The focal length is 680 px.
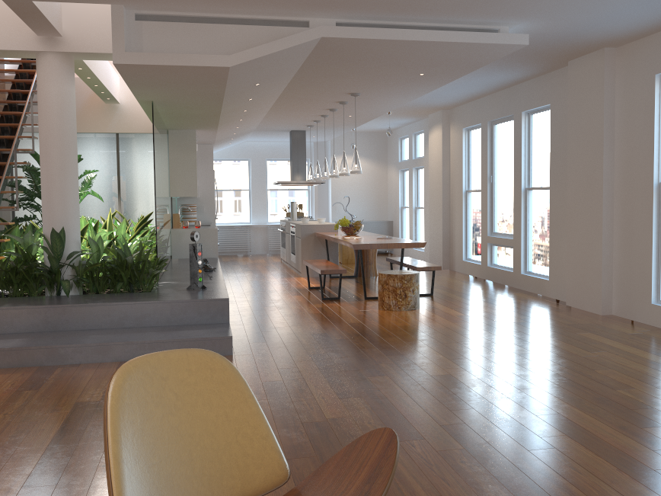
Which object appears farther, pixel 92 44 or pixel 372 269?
pixel 372 269

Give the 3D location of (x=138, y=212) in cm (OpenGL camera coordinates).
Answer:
(-299, 54, -1056)

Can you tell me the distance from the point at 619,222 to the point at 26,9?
5.69 metres

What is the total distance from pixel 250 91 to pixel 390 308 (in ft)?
9.06

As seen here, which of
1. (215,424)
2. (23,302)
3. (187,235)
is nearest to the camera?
(215,424)

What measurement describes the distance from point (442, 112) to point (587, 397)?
7.92m

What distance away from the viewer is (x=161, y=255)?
310 inches

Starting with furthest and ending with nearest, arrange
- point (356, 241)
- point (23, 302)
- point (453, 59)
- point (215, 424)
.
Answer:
point (356, 241) > point (453, 59) > point (23, 302) > point (215, 424)

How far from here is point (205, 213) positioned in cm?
1256

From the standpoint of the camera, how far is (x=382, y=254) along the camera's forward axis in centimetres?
1495

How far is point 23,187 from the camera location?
8.93 m

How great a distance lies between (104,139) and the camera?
10395 millimetres

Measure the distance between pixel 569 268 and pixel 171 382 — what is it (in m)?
6.20

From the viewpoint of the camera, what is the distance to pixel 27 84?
914 centimetres

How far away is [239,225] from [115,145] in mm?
4939

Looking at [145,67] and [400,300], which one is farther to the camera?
[400,300]

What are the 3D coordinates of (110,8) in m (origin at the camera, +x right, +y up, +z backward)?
(-2.00, 2.18, -6.16)

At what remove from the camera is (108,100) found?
9919 mm

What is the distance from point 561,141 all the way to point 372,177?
25.0 ft

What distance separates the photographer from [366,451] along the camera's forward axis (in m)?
2.01

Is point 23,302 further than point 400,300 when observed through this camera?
No

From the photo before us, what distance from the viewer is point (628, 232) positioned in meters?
6.60

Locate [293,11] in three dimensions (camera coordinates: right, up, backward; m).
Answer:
(-0.29, 1.87, -5.32)
